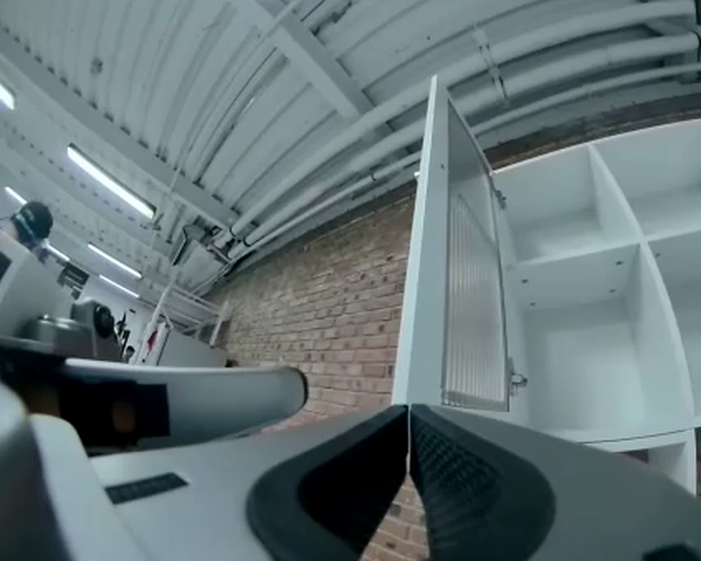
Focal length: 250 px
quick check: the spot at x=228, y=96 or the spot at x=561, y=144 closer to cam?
the spot at x=561, y=144
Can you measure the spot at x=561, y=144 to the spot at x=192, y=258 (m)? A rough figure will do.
about 3.8 m
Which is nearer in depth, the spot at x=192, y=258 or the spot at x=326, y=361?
the spot at x=326, y=361
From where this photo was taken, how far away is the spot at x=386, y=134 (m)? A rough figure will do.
about 1.4 m
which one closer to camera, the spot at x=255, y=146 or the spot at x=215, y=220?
the spot at x=255, y=146
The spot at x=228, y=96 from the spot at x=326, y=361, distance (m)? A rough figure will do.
about 1.8 m
